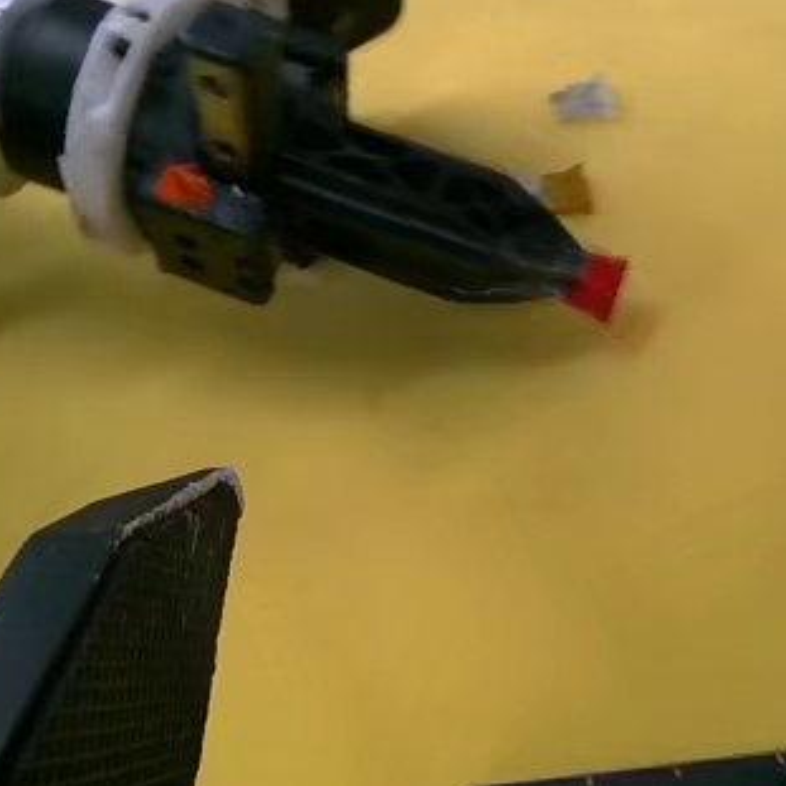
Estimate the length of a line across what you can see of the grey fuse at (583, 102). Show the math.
True span ≈ 2.0 cm
Edges: (553, 111), (612, 94)
Apparent span = √((612 − 553)² + (111 − 94)²) = 61 px
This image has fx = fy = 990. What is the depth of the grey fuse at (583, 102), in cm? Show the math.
Depth = focal length × true span / apparent span = 990 × 2.0 / 61 = 32.5 cm
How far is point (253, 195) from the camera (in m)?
0.221
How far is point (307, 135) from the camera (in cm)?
22.4
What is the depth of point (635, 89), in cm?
31.3
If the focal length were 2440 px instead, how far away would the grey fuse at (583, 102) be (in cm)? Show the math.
Depth = focal length × true span / apparent span = 2440 × 2.0 / 61 = 80.0 cm
